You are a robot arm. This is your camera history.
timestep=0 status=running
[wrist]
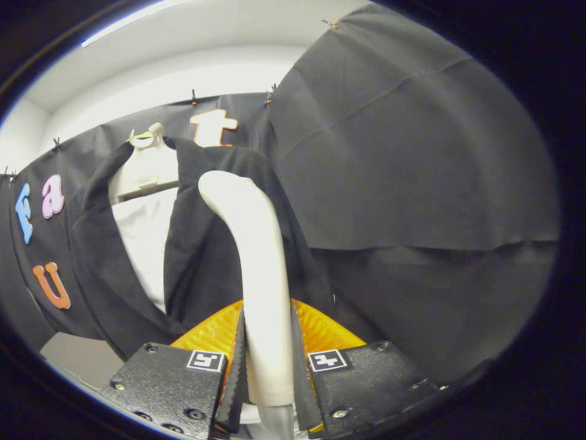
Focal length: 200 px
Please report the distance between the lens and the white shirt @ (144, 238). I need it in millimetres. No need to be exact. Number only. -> 222
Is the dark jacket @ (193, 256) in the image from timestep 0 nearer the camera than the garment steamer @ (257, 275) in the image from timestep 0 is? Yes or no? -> no
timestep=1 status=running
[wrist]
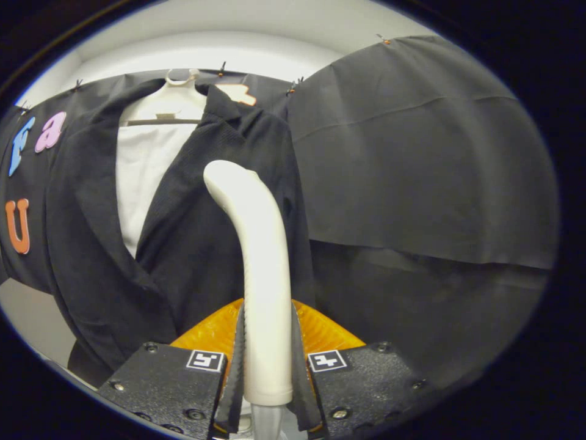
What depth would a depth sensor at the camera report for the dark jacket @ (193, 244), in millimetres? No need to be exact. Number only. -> 202
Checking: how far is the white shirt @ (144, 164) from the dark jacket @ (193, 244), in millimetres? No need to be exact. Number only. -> 130
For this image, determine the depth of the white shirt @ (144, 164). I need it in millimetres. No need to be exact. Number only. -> 177
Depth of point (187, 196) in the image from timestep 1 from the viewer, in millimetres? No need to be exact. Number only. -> 191
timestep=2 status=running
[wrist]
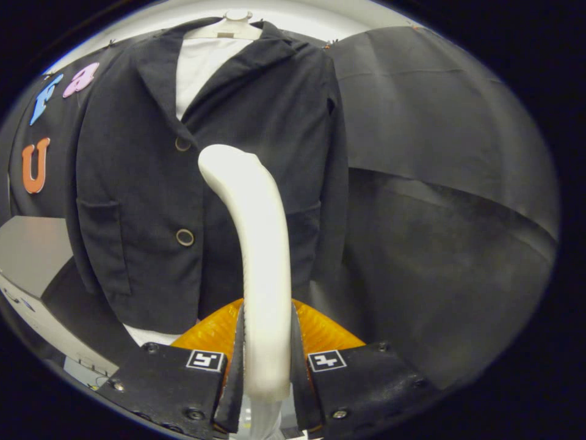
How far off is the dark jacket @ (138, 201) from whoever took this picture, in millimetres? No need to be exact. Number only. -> 170
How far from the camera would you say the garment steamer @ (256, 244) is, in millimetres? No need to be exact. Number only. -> 115
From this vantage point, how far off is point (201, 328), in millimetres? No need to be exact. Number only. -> 86
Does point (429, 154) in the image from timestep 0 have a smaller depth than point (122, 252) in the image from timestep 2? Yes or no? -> no
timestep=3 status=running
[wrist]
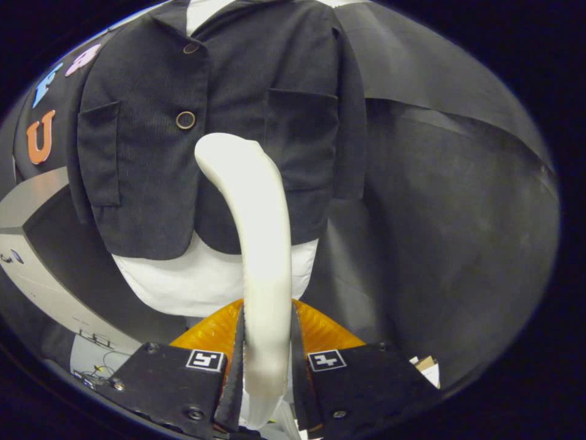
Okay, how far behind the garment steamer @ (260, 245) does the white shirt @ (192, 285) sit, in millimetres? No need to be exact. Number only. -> 149
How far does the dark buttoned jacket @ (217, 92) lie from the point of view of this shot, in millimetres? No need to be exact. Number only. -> 157
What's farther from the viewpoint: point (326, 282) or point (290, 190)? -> point (326, 282)
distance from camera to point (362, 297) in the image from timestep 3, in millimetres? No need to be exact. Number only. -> 653
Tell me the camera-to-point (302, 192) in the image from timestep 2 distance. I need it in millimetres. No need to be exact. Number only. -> 252
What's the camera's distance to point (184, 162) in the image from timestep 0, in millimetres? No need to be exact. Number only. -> 249
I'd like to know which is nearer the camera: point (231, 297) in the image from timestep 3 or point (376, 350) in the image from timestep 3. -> point (376, 350) in the image from timestep 3
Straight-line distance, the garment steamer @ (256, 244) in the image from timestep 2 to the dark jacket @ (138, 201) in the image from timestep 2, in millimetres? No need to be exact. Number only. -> 166
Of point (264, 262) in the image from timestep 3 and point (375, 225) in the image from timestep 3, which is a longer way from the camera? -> point (375, 225) in the image from timestep 3
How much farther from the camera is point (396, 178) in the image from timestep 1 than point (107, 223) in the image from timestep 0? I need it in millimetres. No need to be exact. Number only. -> 199
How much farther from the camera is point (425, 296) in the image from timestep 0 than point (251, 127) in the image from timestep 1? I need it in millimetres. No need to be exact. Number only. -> 88
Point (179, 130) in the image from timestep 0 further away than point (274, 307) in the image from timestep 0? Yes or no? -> yes
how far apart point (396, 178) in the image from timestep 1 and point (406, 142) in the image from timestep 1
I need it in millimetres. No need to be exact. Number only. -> 104
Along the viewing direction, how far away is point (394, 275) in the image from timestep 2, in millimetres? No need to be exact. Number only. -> 446
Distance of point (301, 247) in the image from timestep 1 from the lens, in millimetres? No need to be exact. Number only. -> 301
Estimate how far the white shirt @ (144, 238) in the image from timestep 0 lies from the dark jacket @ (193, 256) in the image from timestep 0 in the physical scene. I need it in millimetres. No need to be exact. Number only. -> 86
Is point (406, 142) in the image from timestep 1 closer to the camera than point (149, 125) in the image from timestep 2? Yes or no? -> no
